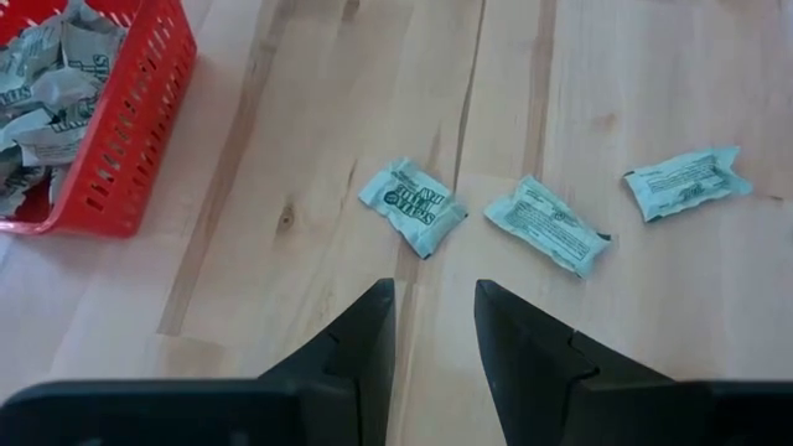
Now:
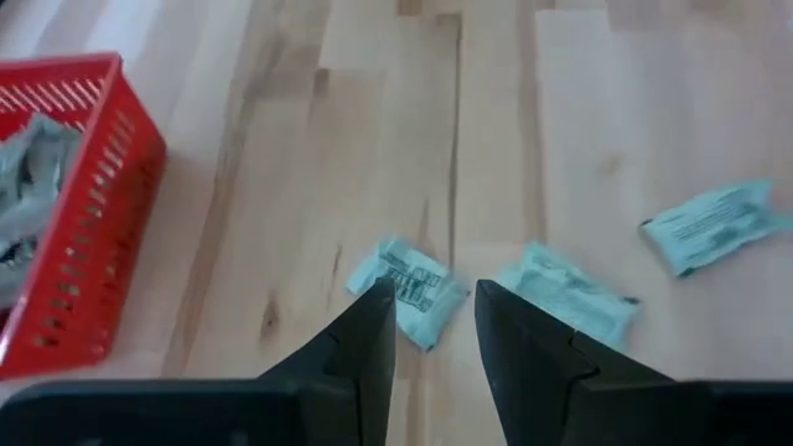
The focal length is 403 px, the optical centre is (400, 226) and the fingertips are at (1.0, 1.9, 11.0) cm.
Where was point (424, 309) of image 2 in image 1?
[427, 221]
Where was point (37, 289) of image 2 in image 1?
[89, 155]
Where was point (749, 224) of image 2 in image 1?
[713, 185]
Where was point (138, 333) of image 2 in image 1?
[164, 217]
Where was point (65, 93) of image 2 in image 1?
out of view
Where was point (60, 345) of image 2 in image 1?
[101, 210]
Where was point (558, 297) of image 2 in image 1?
[544, 226]
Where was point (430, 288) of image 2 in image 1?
[434, 205]
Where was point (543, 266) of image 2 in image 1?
[535, 199]
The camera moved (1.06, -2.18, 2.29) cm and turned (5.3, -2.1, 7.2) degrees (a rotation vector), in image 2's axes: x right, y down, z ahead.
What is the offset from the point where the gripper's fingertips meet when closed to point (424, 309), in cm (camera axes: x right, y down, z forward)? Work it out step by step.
Same point in image 1: (427, 221)
Lens distortion: small
Without the rotation = (427, 221) rotated by (-5.3, 2.1, -7.2) degrees = (443, 254)
Disparity in y = 254 - 309 = -55 px
Pixels from centre = 254 - 226 = 28 px
Depth = (focal length · move down - pixels from centre · move ahead) / disparity = (403 · (-2.18) - 28 · 2.29) / (-55) = (-878.54 - 64.12) / (-55) = -942.66 / (-55) = 17.1 cm
Right of the camera = (x - centre x) · depth / focal length = (424 - 400) · 17.1 / 403 = 1.0 cm
Down from the camera = (y - centre y) · depth / focal length = (309 - 226) · 17.1 / 403 = 3.5 cm
From the fingertips = (right, down, depth) - fingertips = (1.0, 3.5, 17.1) - (1.0, 1.9, 11.0) = (0.0, 1.6, 6.1) cm
Between the fingers? no
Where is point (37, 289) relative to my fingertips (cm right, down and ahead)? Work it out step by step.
Same point in image 1: (89, 155)
Lens distortion: small
Without the rotation = (89, 155) rotated by (-5.3, 2.1, -7.2) degrees = (110, 231)
Disparity in x = 110 - 37 = 73 px
Pixels from centre = 110 - 400 = -290 px
Depth = (focal length · move right - pixels from centre · move ahead) / disparity = (403 · 1.06 - (-290) · 2.29) / 73 = (427.18 - (-664.1)) / 73 = 1091.28 / 73 = 14.9 cm
Right of the camera ≈ -13.6 cm
Down from the camera ≈ 2.3 cm
From the fingertips = (right, down, depth) - fingertips = (-13.6, 2.3, 14.9) - (1.0, 1.9, 11.0) = (-14.6, 0.4, 3.9) cm
Between the fingers? no
